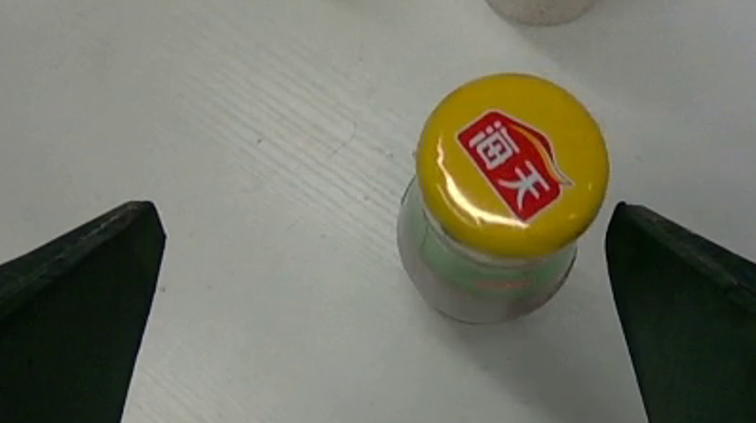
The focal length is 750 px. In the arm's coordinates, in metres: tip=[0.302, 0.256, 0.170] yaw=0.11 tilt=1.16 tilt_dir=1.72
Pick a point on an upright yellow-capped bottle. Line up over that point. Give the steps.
Upright yellow-capped bottle: at (508, 171)
Where the gripper would land: (418, 285)
Gap right in the picture ≈ 0.025 m
Gap up in the picture ≈ 0.003 m
Picture right, in the arm's axes = (cos(yaw), sin(yaw)) = (cos(0.11), sin(0.11)) = (0.994, 0.110)
Picture up, in the arm's axes = (-sin(yaw), cos(yaw)) = (-0.110, 0.994)
Move = gap right × picture right + gap up × picture up = 0.025 × (0.994, 0.110) + 0.003 × (-0.110, 0.994) = (0.025, 0.006) m
New position = tip + move = (0.302, 0.256) + (0.025, 0.006) = (0.327, 0.262) m
Length of the move = √(0.025² + 0.006²) = 0.026 m
Already lined up (within 0.02 m)? 0.026 ≥ 0.02, so no
